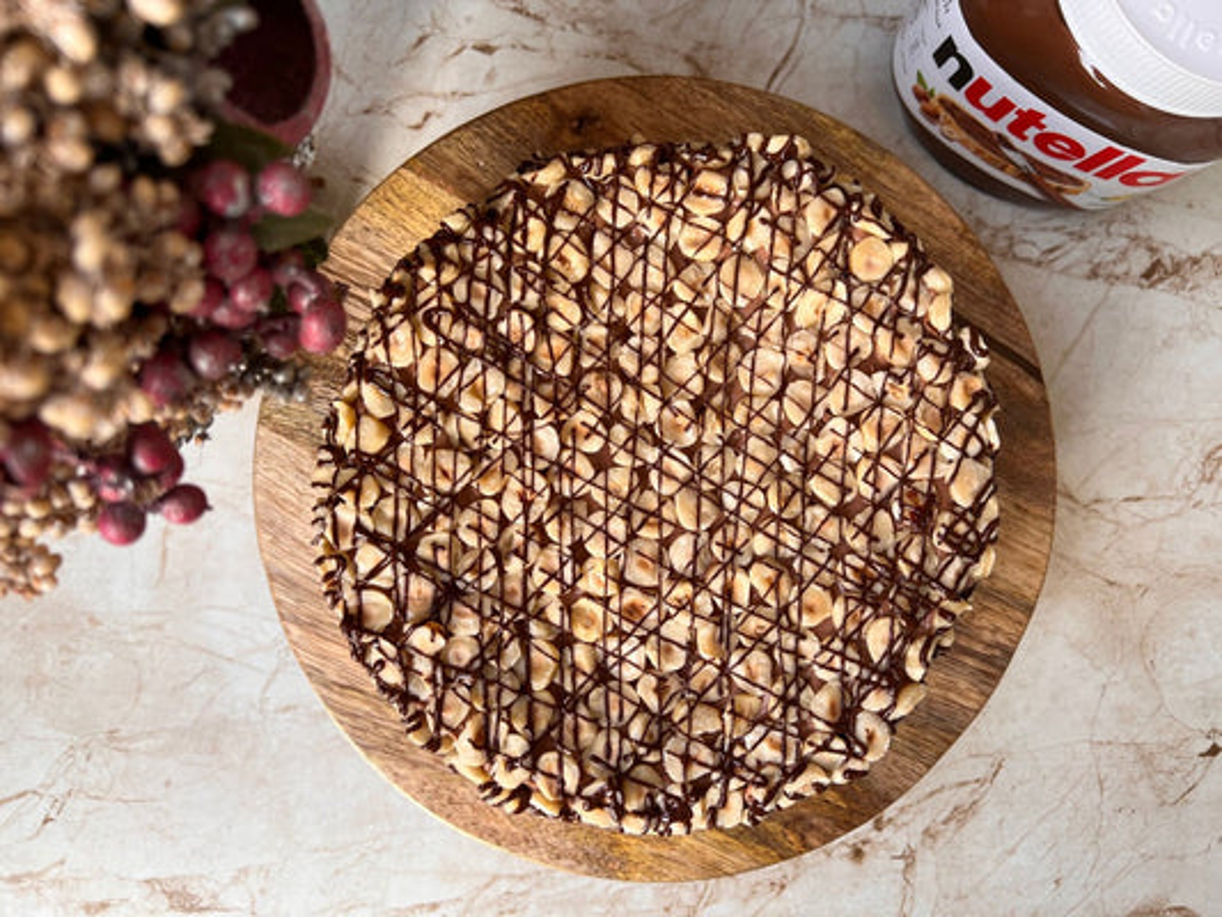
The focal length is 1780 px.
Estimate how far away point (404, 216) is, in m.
0.62
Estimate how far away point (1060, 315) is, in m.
0.69
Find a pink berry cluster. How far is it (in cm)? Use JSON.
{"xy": [244, 283], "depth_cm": 44.1}
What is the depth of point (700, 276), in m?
0.58
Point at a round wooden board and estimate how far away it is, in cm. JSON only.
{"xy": [475, 179], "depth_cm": 62.6}
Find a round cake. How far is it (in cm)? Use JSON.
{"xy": [661, 487], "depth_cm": 58.2}
